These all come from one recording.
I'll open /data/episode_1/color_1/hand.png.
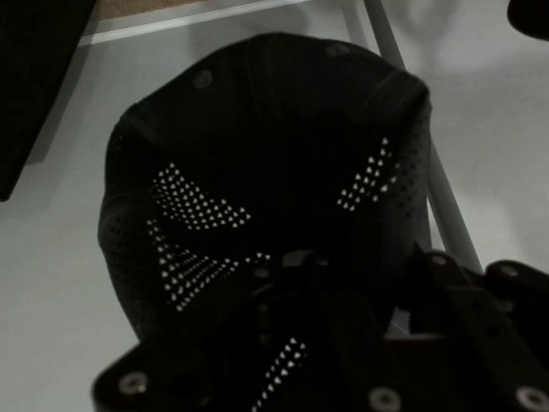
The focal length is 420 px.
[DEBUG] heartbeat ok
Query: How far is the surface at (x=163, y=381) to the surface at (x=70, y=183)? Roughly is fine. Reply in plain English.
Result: I get 834 mm.
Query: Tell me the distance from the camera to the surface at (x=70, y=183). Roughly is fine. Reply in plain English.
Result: About 824 mm from the camera.
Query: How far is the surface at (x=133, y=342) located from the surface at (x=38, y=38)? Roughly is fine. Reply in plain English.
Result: Roughly 614 mm in a straight line.
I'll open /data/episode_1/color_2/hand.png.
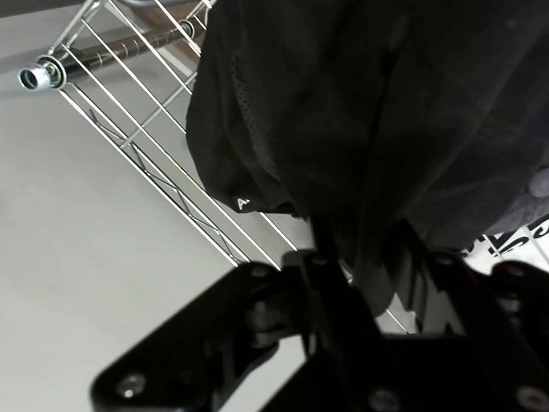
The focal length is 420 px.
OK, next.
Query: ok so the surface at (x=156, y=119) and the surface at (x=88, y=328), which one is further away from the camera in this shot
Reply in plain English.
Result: My answer is the surface at (x=156, y=119).
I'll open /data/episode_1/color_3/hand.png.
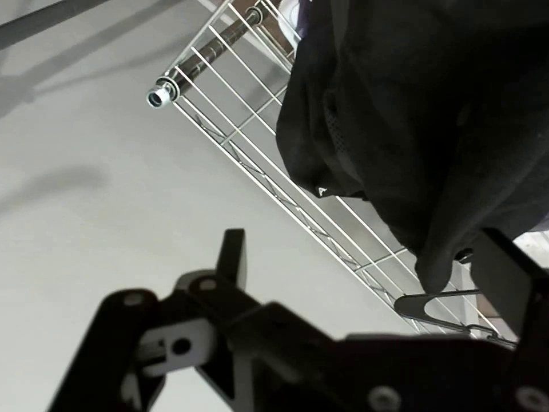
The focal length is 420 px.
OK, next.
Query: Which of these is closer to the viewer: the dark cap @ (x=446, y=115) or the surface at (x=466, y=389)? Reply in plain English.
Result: Should be the surface at (x=466, y=389).
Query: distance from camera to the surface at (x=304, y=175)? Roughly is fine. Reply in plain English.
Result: The camera is 452 mm from the surface at (x=304, y=175).
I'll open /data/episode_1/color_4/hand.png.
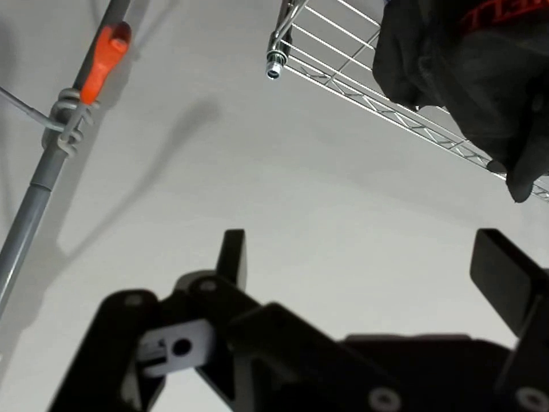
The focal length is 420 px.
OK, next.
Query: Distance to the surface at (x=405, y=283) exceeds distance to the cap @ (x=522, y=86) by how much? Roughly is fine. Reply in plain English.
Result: I'd say 555 mm.
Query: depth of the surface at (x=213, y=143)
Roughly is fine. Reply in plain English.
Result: Maybe 843 mm.
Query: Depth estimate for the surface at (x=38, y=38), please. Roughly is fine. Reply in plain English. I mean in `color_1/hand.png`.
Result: About 816 mm.
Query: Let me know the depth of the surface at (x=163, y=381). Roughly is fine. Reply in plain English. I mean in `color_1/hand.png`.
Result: Close to 83 mm.
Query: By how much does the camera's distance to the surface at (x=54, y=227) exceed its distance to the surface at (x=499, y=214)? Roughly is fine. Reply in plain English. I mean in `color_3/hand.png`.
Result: 372 mm.
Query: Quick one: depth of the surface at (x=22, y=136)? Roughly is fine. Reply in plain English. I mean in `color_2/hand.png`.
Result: That's 728 mm.
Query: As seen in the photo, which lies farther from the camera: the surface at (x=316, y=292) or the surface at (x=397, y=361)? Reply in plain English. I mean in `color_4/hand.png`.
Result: The surface at (x=316, y=292) is deeper.
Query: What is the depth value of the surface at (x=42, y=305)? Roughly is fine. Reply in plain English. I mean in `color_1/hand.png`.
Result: Close to 660 mm.
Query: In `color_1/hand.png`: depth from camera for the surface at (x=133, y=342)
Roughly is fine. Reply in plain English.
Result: Its depth is about 595 mm.
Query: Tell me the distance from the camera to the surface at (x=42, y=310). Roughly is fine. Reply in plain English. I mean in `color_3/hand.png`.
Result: The depth is 571 mm.
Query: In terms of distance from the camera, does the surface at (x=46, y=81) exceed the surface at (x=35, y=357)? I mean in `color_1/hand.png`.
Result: yes
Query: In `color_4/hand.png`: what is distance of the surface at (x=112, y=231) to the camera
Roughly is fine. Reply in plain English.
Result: Looks like 726 mm.
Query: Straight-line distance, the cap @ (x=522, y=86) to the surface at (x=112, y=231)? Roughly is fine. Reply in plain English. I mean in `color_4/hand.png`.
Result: It comes to 634 mm.
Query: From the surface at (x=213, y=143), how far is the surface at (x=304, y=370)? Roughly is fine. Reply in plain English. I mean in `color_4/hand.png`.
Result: I'd say 792 mm.
